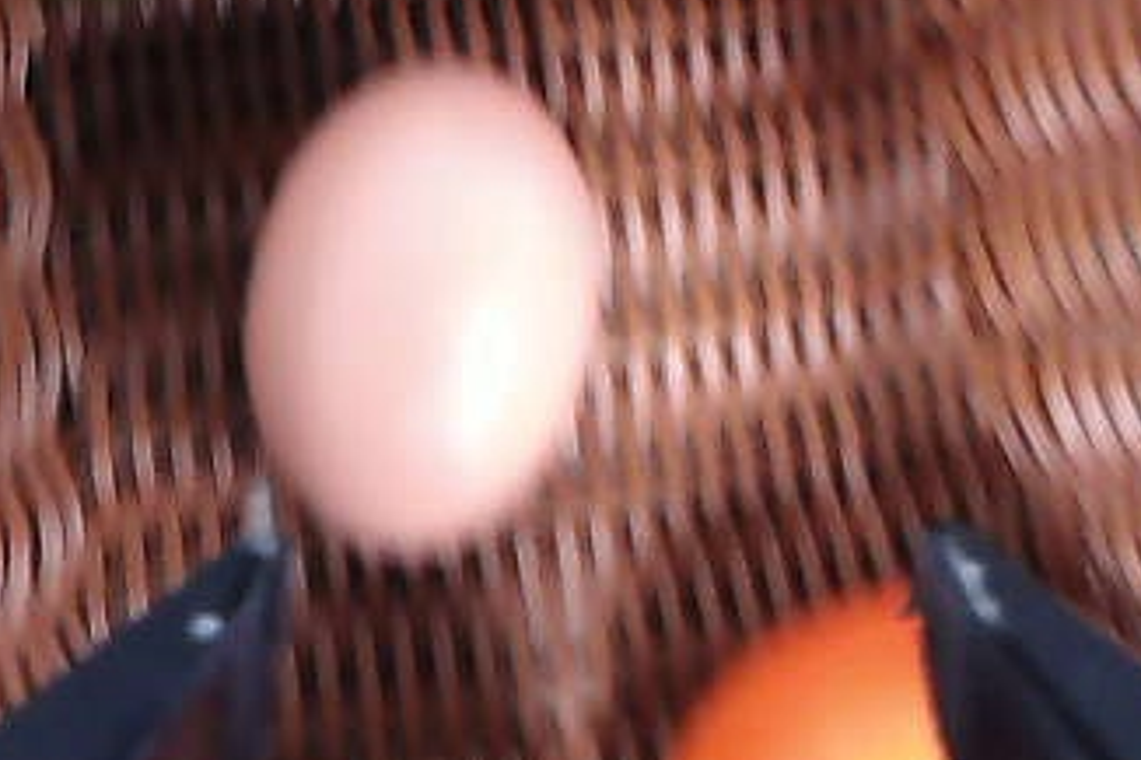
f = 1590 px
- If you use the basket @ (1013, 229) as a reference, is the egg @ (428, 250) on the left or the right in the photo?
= left
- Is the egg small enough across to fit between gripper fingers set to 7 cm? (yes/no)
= yes
